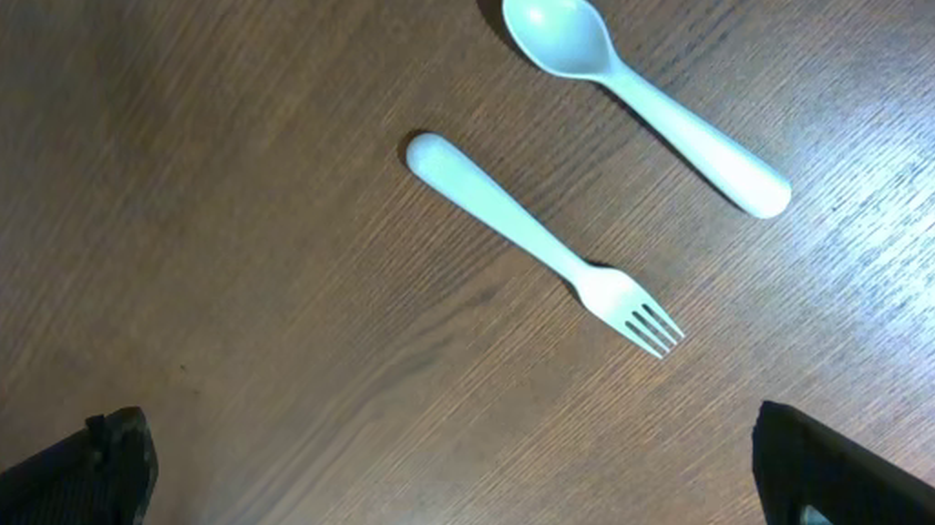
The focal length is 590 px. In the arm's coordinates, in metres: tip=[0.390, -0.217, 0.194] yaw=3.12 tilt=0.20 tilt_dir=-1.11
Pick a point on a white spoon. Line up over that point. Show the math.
White spoon: at (635, 88)
Spot straight below the gripper: (479, 197)
Offset right in the picture ≈ 0.068 m
Offset up in the picture ≈ 0.051 m
Picture right, in the arm's axes = (cos(yaw), sin(yaw)) = (cos(3.12), sin(3.12)) = (-1.000, 0.022)
Picture up, in the arm's axes = (-sin(yaw), cos(yaw)) = (-0.022, -1.000)
Move = offset right × picture right + offset up × picture up = 0.068 × (-1.000, 0.022) + 0.051 × (-0.022, -1.000) = (-0.069, -0.050) m
Target = tip + move = (0.390, -0.217) + (-0.069, -0.050) = (0.321, -0.267) m
Length of the move = √((-0.069)² + (-0.050)²) = 0.085 m
Lined up before moving (within 0.02 m)? 0.085 ≥ 0.02, so no
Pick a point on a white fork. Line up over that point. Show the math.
White fork: at (544, 245)
Spot straight below the gripper: (479, 197)
Offset right in the picture ≈ 0.032 m
Offset up in the picture ≈ -0.024 m
Picture right, in the arm's axes = (cos(yaw), sin(yaw)) = (cos(3.12), sin(3.12)) = (-1.000, 0.022)
Picture up, in the arm's axes = (-sin(yaw), cos(yaw)) = (-0.022, -1.000)
Move = offset right × picture right + offset up × picture up = 0.032 × (-1.000, 0.022) + (-0.024) × (-0.022, -1.000) = (-0.031, 0.025) m
Target = tip + move = (0.390, -0.217) + (-0.031, 0.025) = (0.359, -0.192) m
Length of the move = √((-0.031)² + 0.025²) = 0.040 m
Lined up before moving (within 0.02 m)? 0.040 ≥ 0.02, so no
